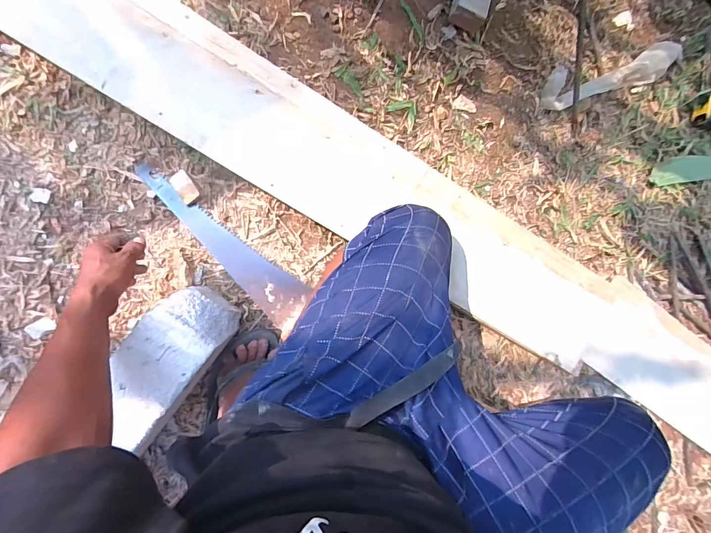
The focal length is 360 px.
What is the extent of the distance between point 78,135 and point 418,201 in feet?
2.067

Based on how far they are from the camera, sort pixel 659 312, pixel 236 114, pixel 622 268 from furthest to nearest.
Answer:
1. pixel 622 268
2. pixel 659 312
3. pixel 236 114

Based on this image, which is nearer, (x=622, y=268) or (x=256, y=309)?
(x=256, y=309)

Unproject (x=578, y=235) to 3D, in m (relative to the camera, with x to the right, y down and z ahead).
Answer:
(0.498, -0.070, 0.810)

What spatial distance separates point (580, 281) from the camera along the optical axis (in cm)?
69.9

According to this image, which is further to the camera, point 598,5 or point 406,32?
point 598,5

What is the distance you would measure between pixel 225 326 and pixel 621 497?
0.568 meters

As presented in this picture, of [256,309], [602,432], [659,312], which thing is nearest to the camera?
[602,432]

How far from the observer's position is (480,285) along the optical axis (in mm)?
687

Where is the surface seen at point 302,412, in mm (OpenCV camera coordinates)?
(-60, 163, 406)

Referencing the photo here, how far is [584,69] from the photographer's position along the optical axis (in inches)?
33.43

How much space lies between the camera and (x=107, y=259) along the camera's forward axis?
47.1cm

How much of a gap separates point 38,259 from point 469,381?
834 mm

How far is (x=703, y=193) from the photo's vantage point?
91.8 centimetres

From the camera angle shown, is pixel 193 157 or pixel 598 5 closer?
pixel 193 157

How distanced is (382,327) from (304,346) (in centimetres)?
9.9

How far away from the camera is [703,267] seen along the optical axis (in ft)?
2.884

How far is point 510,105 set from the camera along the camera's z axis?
0.788 m

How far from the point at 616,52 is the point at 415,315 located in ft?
2.941

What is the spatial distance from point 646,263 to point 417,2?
761 millimetres

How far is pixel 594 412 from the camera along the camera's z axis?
18.51 inches

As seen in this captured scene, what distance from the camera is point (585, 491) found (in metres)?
0.414

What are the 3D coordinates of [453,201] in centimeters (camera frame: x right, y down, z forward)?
(17.7, -11.6, 65.6)
